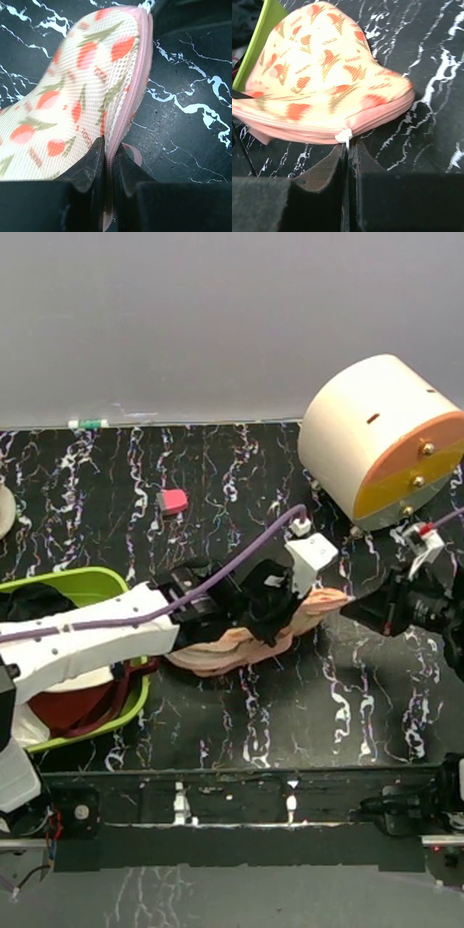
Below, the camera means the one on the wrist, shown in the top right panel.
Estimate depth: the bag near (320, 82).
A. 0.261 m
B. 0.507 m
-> A
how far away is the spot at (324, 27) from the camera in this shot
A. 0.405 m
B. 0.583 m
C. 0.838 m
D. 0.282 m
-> D
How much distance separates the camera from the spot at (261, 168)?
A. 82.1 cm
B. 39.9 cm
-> B
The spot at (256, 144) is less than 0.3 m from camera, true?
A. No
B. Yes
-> A
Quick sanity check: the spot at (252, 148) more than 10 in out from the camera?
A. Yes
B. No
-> A
